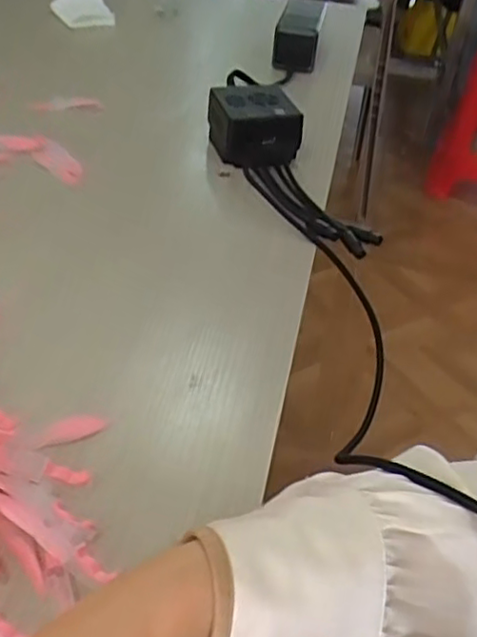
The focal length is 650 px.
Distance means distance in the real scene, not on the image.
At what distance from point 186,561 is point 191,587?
11mm

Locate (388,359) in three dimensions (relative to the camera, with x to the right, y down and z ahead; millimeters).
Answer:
(320, 88, 1379)

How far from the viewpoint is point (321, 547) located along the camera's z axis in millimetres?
255

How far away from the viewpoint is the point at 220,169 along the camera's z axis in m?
0.627

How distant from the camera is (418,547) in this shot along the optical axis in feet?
0.898

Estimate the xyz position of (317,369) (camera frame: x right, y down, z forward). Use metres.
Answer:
(0.174, 0.114, 1.423)

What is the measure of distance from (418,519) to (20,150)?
0.511 meters

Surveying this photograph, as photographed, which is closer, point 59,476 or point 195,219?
point 59,476

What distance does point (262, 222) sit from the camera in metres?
0.568

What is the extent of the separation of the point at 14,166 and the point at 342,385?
3.030ft

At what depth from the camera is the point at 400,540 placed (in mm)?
271

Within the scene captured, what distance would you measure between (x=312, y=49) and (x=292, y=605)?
0.767 meters

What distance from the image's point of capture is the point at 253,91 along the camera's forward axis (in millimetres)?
649

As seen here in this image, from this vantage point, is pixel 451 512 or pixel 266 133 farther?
pixel 266 133

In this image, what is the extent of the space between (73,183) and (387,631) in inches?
18.16

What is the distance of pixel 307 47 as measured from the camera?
843mm

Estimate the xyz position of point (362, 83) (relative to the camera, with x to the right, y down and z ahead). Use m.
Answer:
(0.353, -0.671, 1.875)

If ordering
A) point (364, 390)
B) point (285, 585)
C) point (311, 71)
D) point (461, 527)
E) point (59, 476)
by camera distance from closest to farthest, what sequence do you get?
point (285, 585) → point (461, 527) → point (59, 476) → point (311, 71) → point (364, 390)

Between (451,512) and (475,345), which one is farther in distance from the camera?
(475,345)

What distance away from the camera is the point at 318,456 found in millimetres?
1164

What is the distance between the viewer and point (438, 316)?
1578mm

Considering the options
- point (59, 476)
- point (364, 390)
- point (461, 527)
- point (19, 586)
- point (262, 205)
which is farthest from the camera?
point (364, 390)

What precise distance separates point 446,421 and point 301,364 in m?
0.330
